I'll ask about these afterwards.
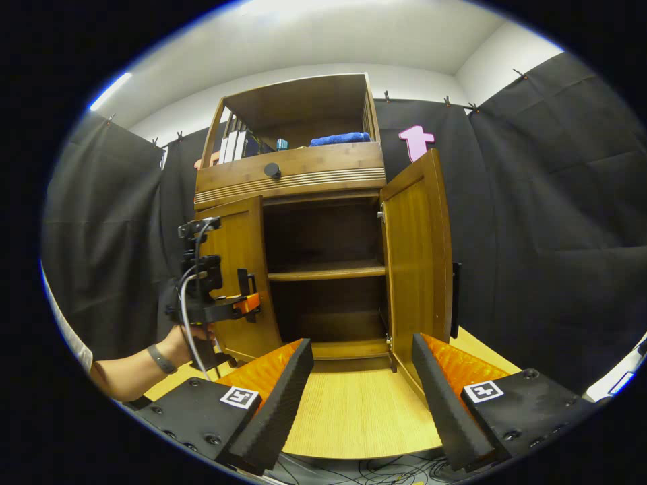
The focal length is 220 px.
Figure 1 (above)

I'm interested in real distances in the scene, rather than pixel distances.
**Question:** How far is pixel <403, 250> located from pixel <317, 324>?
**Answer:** 559 mm

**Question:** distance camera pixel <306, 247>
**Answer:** 849 mm

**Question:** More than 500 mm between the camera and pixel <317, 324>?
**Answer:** Yes

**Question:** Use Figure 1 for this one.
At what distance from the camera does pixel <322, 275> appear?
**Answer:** 508 mm

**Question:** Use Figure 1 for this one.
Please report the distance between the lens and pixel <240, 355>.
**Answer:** 499 mm

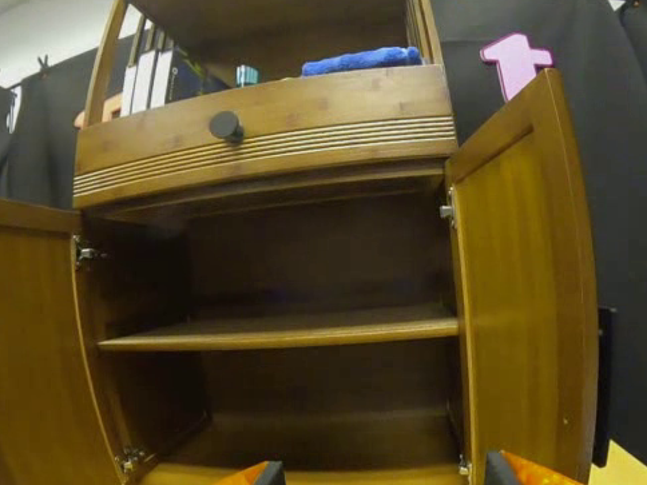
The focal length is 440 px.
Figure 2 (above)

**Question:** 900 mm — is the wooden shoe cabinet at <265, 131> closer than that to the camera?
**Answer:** Yes

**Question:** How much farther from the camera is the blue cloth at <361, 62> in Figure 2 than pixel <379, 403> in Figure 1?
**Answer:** 176 mm

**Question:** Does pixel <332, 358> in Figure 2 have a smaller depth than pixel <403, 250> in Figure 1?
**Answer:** No

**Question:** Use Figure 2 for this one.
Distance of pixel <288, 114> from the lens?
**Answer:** 506 mm

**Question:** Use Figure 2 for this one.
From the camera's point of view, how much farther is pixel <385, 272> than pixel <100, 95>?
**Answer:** 195 mm

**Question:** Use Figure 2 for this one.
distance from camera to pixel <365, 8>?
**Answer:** 785 mm

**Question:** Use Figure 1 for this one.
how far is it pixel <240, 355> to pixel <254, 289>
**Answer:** 272 mm

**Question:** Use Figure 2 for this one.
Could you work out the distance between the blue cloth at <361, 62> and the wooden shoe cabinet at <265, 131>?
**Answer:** 176 mm

